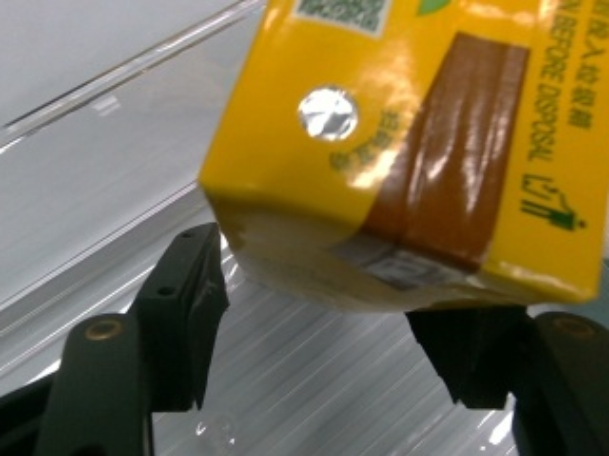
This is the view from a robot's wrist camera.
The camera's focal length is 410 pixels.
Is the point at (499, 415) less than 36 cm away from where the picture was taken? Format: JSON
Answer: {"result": true}
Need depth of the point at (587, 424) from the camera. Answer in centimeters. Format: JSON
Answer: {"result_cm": 5.4}
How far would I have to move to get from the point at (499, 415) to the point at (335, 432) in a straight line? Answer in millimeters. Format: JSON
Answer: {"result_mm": 61}
